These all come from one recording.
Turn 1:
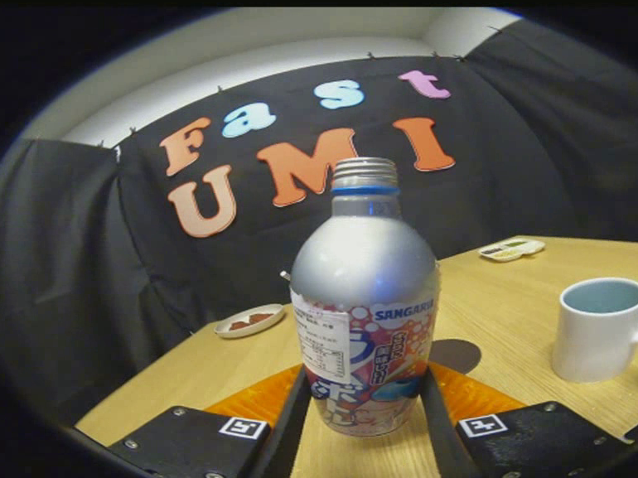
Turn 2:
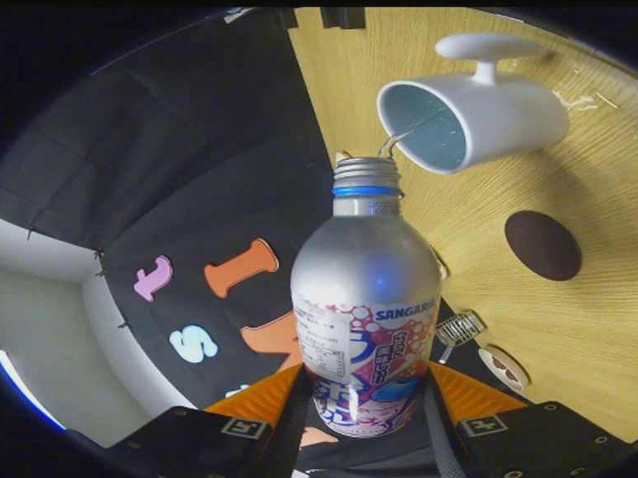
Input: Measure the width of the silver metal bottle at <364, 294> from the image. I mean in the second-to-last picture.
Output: 0.058 m
